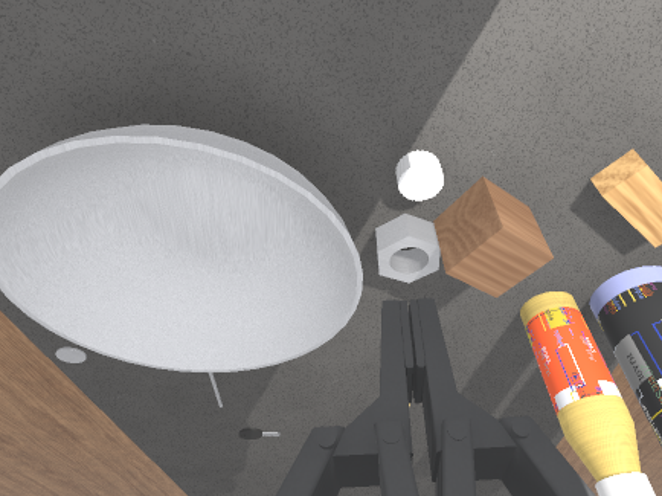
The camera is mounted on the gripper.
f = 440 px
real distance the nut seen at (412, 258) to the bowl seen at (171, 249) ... 15.3 cm
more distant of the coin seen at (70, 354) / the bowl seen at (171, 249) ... The coin
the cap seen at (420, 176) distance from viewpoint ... 23.1 cm
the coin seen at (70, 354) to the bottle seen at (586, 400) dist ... 38.5 cm
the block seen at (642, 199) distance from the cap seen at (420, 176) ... 13.5 cm
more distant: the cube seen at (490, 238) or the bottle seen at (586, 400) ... The bottle
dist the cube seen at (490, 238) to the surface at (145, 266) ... 20.9 cm
